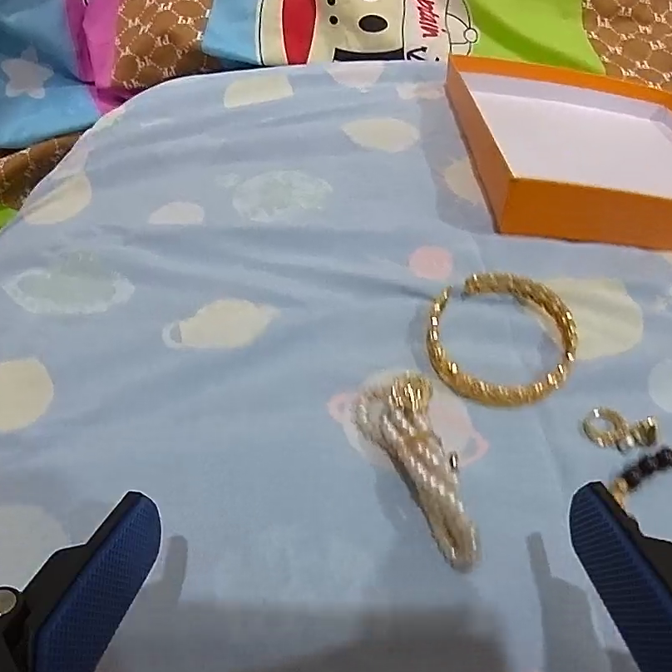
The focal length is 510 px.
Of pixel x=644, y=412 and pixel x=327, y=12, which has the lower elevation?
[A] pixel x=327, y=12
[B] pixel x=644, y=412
B
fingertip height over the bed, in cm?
2.0 centimeters
